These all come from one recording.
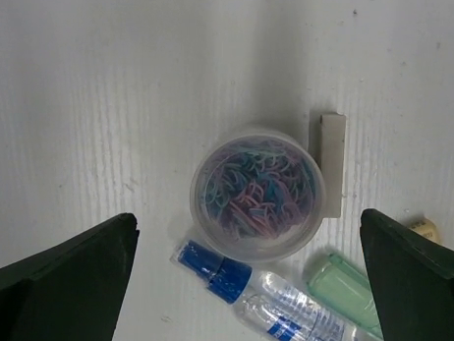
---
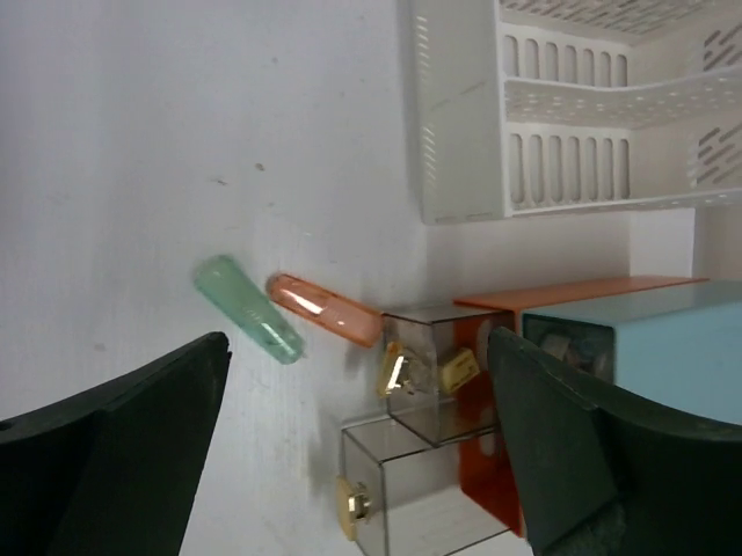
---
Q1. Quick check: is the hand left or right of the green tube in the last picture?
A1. right

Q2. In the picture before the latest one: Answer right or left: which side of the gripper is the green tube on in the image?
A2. right

